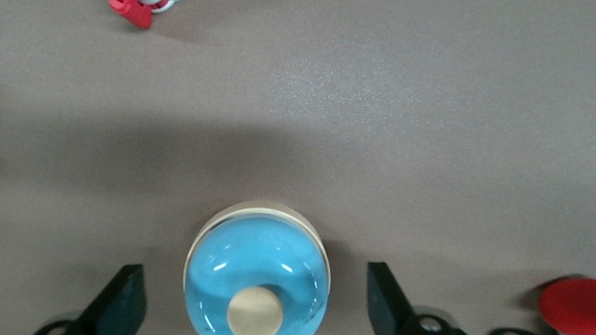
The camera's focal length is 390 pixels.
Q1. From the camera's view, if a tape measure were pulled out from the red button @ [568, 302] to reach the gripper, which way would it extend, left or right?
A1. left

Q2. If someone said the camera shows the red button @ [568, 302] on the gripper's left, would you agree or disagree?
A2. disagree

